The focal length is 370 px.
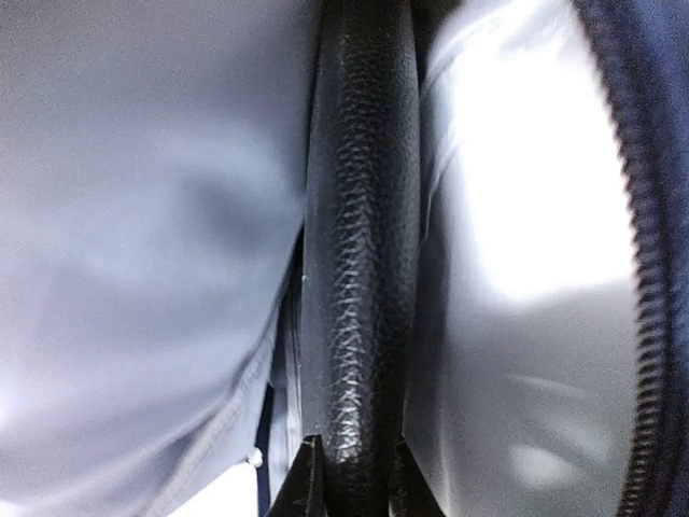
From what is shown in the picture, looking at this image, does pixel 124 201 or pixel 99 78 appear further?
pixel 124 201

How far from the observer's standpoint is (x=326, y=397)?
7.7cm

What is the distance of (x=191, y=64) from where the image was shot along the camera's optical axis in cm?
9.4

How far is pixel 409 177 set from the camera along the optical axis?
0.085 meters

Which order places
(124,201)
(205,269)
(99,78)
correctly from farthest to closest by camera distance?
(205,269)
(124,201)
(99,78)

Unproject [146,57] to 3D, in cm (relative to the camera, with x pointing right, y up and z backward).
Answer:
(-5.9, 5.7, -8.3)

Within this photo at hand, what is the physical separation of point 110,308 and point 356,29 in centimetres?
11.3

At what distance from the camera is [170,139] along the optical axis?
0.326ft

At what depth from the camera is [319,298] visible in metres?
0.082

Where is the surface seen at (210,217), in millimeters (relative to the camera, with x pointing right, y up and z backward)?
(-50, 14, -123)

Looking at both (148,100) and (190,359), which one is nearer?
(148,100)

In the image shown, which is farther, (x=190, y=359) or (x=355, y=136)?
(x=190, y=359)

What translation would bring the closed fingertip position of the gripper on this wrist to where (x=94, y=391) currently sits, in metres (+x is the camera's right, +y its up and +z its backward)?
(-0.089, 0.008, -0.006)

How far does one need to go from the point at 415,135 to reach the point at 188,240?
8.3cm

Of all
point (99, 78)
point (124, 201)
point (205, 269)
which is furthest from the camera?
point (205, 269)

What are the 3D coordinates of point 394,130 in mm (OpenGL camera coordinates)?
(11, 30, -83)

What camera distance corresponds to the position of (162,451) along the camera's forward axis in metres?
0.130

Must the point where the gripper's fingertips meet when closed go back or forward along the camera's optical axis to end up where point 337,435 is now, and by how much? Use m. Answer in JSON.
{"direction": "back", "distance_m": 0.019}

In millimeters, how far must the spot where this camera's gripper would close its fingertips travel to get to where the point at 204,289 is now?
82

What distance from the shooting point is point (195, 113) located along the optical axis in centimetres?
10.2

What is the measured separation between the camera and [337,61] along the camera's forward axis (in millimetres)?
86

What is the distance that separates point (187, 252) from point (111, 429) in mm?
75

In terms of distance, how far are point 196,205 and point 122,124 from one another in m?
0.039

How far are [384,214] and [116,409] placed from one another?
0.385ft

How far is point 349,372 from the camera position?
76 mm
